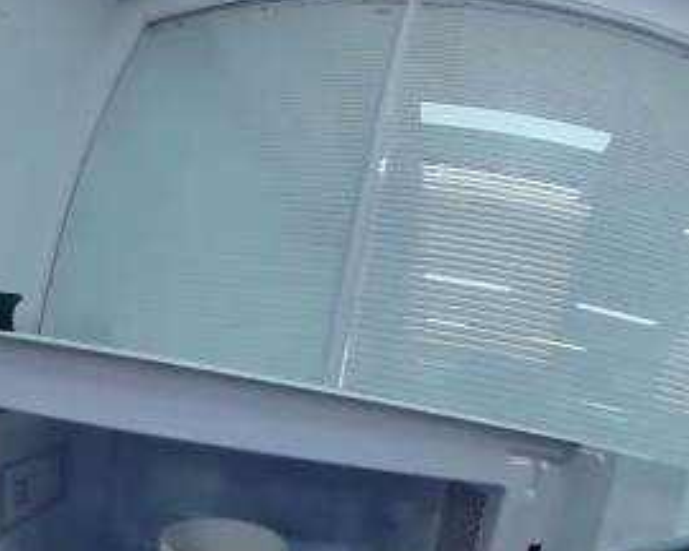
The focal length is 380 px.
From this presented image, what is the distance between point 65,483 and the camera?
29.1cm

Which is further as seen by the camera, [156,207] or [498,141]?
[156,207]

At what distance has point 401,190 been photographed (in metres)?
1.079

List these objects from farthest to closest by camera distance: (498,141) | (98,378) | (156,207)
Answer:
(156,207) → (498,141) → (98,378)

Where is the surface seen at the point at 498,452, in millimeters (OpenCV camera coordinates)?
(80, 87, 171)

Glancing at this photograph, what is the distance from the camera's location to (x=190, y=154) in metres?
1.317

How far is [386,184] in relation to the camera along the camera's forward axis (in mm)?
1094

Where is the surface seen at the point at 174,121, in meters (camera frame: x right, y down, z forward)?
(-0.593, -0.573, 1.396)

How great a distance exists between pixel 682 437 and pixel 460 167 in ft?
3.017

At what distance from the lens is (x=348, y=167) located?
44.98 inches

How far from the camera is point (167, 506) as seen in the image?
36.8cm

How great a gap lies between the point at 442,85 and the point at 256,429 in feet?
4.119

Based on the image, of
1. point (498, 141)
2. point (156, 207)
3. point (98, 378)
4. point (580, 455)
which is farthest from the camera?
point (156, 207)

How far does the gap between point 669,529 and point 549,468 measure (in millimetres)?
97

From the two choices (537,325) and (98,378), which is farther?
(537,325)

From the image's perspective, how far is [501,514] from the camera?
166mm

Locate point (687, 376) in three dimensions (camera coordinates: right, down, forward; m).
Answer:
(0.869, 0.186, 0.748)

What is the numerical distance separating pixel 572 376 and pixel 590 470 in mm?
783

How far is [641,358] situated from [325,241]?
875mm

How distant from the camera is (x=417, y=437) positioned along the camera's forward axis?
16.4cm

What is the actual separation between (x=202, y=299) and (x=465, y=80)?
100.8 cm

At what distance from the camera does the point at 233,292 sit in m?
1.103
